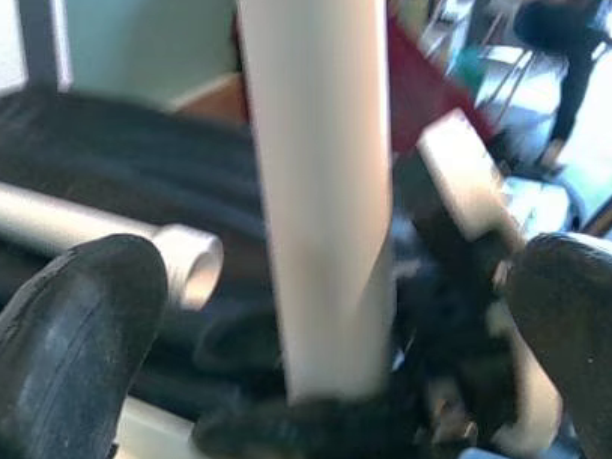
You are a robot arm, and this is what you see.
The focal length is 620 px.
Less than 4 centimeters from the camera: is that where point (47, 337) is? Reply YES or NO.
NO.

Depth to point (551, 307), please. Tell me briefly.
Somewhere near 8.9 centimeters.

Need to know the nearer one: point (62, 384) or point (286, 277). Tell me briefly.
It's point (62, 384).

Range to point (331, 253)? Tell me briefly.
It's about 16.5 centimeters away.

